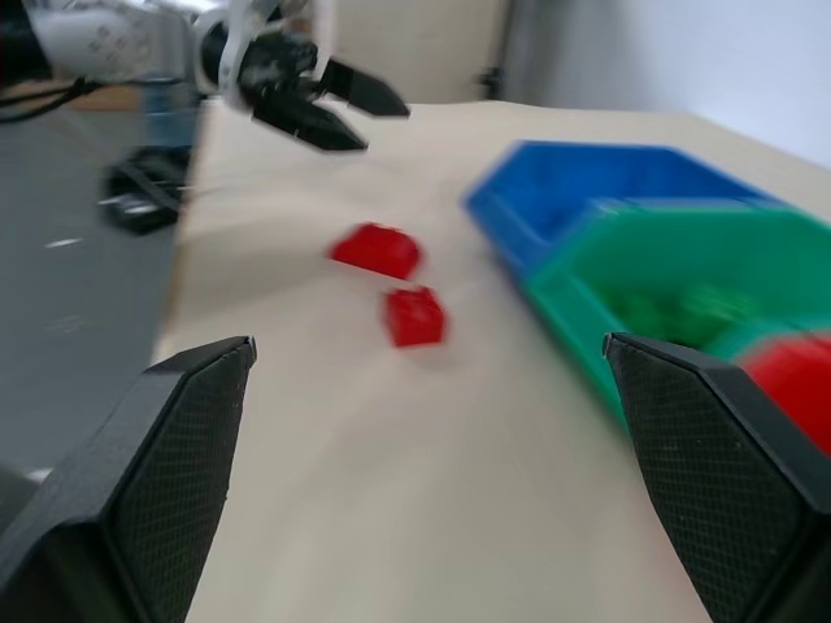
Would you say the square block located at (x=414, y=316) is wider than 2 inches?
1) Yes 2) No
2
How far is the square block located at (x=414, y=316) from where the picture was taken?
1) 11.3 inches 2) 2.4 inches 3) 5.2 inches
1
